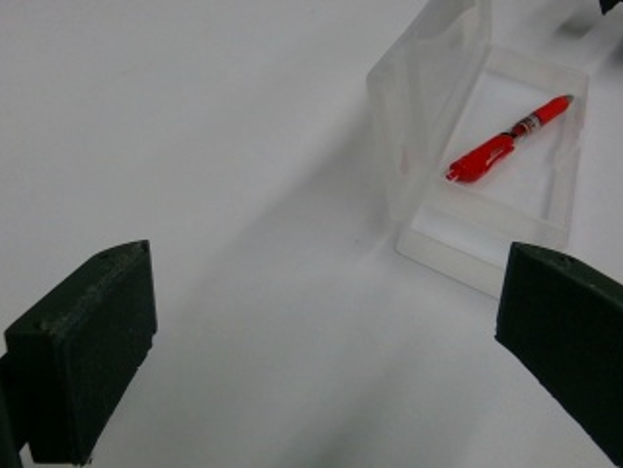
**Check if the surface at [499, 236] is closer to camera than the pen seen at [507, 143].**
Yes.

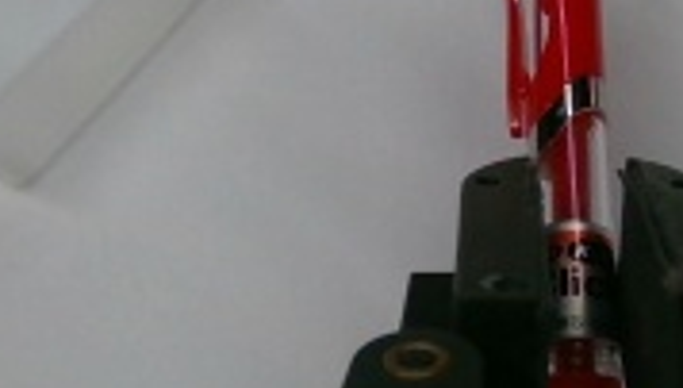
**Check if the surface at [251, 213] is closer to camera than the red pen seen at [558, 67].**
No.

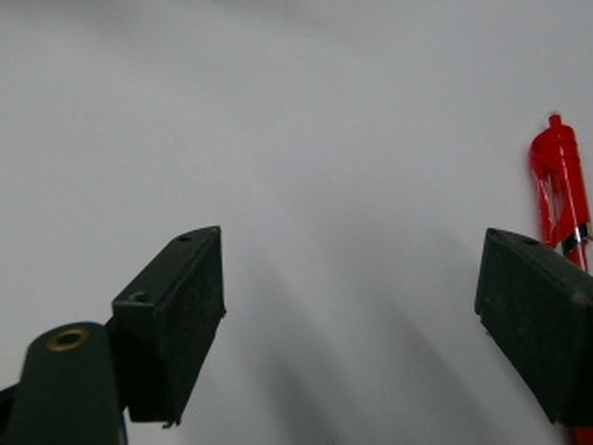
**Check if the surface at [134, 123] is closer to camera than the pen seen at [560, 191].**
No.

